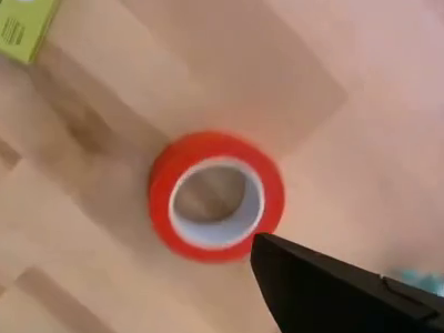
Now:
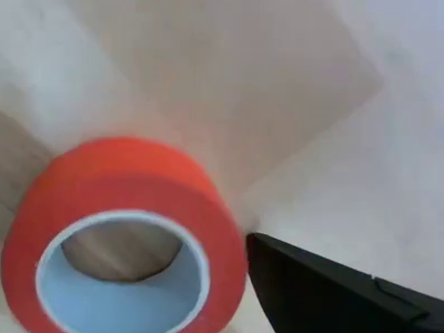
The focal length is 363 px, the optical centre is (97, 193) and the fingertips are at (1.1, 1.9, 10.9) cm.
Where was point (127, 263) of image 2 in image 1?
[209, 210]
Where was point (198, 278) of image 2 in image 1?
[258, 200]
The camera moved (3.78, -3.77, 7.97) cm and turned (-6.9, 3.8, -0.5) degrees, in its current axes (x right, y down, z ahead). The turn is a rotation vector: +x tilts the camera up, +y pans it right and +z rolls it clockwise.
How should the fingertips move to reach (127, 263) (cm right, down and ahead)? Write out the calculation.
Same point in image 1: (209, 210)
Lens distortion: small
With the camera's turn undone = (209, 210) rotated by (6.9, -3.8, 0.5) degrees = (183, 167)
Parallax in y = 167 - 263 = -96 px
Pixels from centre = 167 - 193 = -26 px
Depth = (focal length · move down - pixels from centre · move ahead) / parallax = (363 · (-3.77) - (-26) · 7.97) / (-96) = (-1368.51 - (-207.22)) / (-96) = -1161.29 / (-96) = 12.1 cm
Right of the camera = (x - centre x) · depth / focal length = (127 - 97) · 12.1 / 363 = 1.0 cm
Down from the camera = (y - centre y) · depth / focal length = (263 - 193) · 12.1 / 363 = 2.3 cm
Offset = (right, down, depth) - fingertips = (1.0, 2.3, 12.1) - (1.1, 1.9, 10.9) = (-0.1, 0.4, 1.2) cm
If I closed now, would that point be between the fingertips? maybe
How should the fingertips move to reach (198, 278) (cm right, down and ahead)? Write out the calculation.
Same point in image 1: (258, 200)
Lens distortion: small
With the camera's turn undone = (258, 200) rotated by (6.9, -3.8, 0.5) degrees = (231, 158)
Parallax in y = 158 - 278 = -120 px
Pixels from centre = 158 - 193 = -35 px
Depth = (focal length · move down - pixels from centre · move ahead) / parallax = (363 · (-3.77) - (-35) · 7.97) / (-120) = (-1368.51 - (-278.95)) / (-120) = -1089.56 / (-120) = 9.1 cm
Right of the camera = (x - centre x) · depth / focal length = (198 - 97) · 9.1 / 363 = 2.5 cm
Down from the camera = (y - centre y) · depth / focal length = (278 - 193) · 9.1 / 363 = 2.1 cm
Offset = (right, down, depth) - fingertips = (2.5, 2.1, 9.1) - (1.1, 1.9, 10.9) = (1.4, 0.2, -1.8) cm
If I closed now, would that point be between the fingertips? yes
